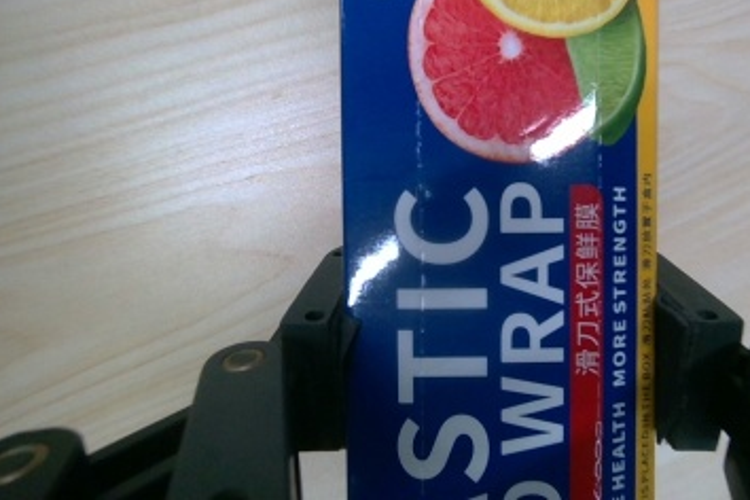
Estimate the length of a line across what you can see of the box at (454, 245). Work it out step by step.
Real size ≈ 5.3 cm
Endpoints: (344, 245), (653, 245)
Size in the image = 653 - 344 = 309 px
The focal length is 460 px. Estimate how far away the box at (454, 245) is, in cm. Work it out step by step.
Distance = focal length · real size / size in the image = 460 · 5.3 / 309 = 7.9 cm
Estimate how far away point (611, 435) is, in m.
0.080
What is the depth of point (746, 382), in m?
0.069
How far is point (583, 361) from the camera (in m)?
0.079
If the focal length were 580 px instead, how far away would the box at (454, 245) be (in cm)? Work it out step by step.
Distance = focal length · real size / size in the image = 580 · 5.3 / 309 = 9.9 cm
